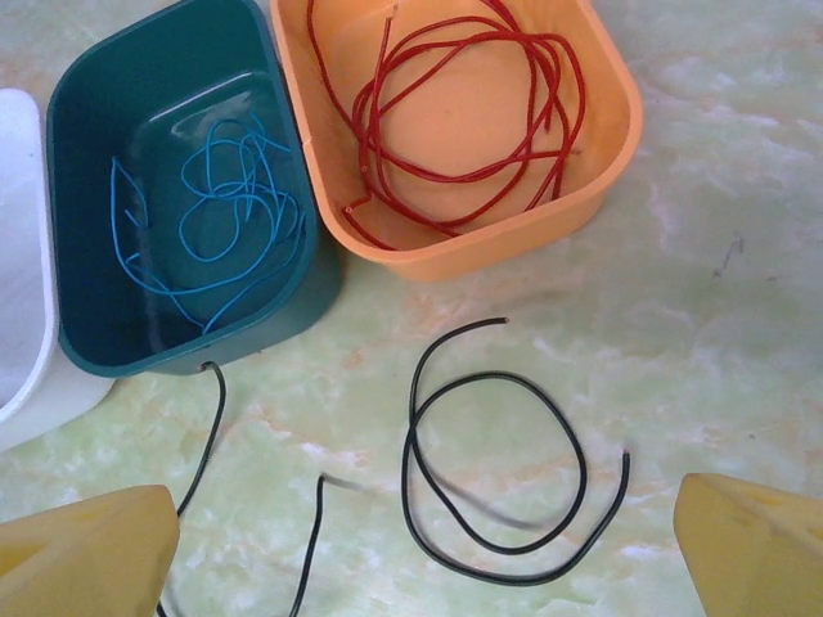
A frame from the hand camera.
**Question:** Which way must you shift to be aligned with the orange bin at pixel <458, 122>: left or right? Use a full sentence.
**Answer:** With respect to the fingers, the orange bin at pixel <458, 122> is located on the right.

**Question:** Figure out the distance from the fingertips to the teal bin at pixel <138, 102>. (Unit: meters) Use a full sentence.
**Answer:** From the end effector fingertips to the teal bin at pixel <138, 102> it is 0.402m.

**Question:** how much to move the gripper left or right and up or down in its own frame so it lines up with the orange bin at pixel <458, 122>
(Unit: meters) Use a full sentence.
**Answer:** To center the orange bin at pixel <458, 122> on the tool axis, the gripper moves 0.026m right and 0.046m up.

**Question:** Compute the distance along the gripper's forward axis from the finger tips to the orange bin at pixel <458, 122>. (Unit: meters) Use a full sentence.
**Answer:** Moving straight along its axis, the tool tip reaches the level of the orange bin at pixel <458, 122> after 0.276m.

